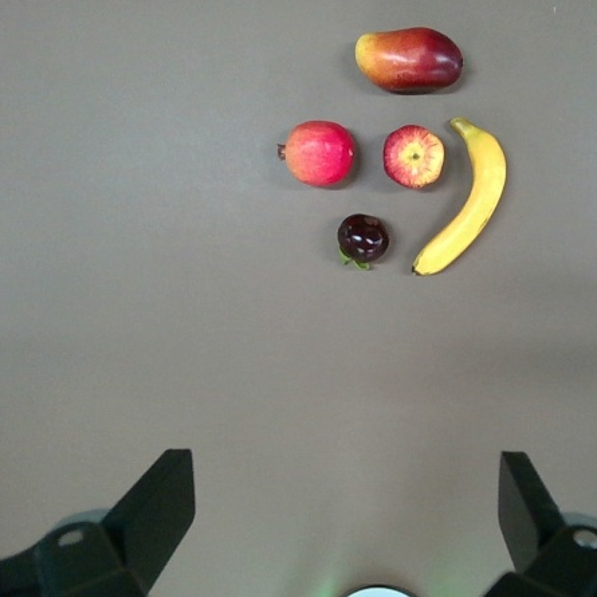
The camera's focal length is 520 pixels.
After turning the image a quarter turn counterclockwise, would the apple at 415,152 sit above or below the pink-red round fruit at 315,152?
above
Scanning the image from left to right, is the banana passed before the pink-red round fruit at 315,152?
no
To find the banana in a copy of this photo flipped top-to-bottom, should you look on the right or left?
right
